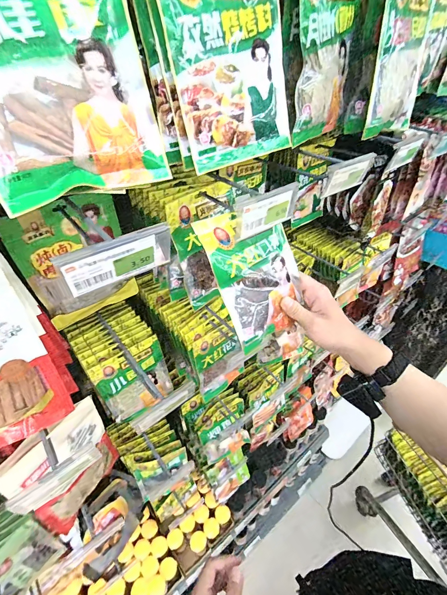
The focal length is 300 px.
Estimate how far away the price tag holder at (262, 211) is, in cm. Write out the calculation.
Edge pixels: (237, 240), (297, 183)
Physical size ≈ 9.9 cm
Size in the image = √((297 − 237)² + (240 − 183)²) = 83 px
Distance = focal length × physical size / size in the image = 300 × 9.9 / 83 = 35.8 cm
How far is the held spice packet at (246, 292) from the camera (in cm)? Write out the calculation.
Edge pixels: (227, 212), (276, 334)
Physical size ≈ 17.8 cm
Size in the image = √((276 − 227)² + (334 − 212)²) = 131 px
Distance = focal length × physical size / size in the image = 300 × 17.8 / 131 = 40.8 cm
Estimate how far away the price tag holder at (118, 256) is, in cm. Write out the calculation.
Edge pixels: (62, 278), (170, 240)
Physical size ≈ 10.2 cm
Size in the image = √((170 − 62)² + (278 − 240)²) = 114 px
Distance = focal length × physical size / size in the image = 300 × 10.2 / 114 = 26.8 cm
